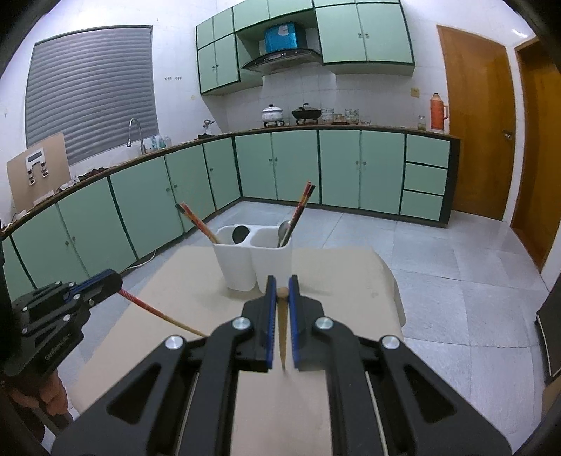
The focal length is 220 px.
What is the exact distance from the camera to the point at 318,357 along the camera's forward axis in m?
0.066

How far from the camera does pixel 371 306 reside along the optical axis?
0.372m

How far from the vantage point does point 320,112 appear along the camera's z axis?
186.1cm

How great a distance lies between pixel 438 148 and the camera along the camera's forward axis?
1250 millimetres

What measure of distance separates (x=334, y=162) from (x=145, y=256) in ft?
5.802

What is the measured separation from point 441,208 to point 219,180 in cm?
210.4

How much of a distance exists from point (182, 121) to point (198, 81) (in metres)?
0.618

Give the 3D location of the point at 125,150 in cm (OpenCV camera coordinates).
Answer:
(-150.9, -76.8, 155.8)

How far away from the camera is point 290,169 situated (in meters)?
2.003

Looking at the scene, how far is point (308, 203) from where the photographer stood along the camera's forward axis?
2.091 metres

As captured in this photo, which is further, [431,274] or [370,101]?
[370,101]

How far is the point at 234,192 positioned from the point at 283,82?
142.8 centimetres

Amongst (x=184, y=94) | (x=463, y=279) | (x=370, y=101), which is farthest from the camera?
(x=184, y=94)

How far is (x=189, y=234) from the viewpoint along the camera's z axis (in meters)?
1.829

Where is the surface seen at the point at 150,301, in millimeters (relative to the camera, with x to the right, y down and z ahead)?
(-313, 170, 422)

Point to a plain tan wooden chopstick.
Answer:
(282,330)

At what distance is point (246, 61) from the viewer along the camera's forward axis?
185.2 cm

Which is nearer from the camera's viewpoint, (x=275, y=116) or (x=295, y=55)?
(x=295, y=55)
